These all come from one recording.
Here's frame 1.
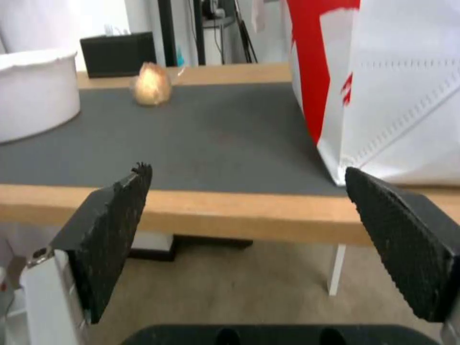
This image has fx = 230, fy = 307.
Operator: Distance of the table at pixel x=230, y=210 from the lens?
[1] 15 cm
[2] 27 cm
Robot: 2
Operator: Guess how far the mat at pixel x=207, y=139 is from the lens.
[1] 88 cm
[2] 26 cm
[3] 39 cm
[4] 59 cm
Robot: 3
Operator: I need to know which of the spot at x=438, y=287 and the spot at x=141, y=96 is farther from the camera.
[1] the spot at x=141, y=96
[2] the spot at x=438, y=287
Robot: 1
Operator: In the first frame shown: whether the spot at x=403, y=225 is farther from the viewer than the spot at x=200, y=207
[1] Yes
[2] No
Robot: 2
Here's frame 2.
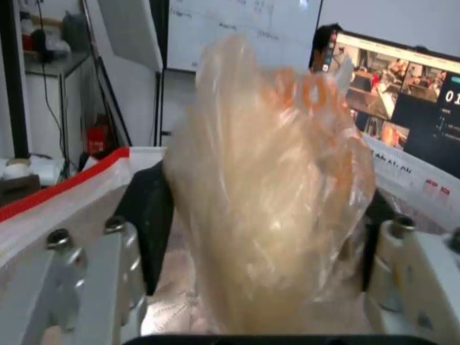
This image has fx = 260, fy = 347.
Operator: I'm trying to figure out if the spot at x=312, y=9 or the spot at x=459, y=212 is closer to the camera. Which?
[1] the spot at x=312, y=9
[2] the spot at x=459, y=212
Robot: 2
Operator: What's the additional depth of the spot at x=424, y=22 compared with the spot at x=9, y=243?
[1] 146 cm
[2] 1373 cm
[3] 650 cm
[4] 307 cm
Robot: 4
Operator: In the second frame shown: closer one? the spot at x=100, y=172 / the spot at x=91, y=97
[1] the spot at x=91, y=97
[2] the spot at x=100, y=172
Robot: 2
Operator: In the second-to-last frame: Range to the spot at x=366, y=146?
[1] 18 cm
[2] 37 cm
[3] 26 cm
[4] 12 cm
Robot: 3
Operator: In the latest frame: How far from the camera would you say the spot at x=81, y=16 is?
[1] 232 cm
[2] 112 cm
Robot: 1
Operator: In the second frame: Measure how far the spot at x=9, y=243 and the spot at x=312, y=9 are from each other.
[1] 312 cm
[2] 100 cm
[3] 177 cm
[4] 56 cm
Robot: 1
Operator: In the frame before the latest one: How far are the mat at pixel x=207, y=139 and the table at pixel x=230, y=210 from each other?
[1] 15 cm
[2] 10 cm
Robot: 1
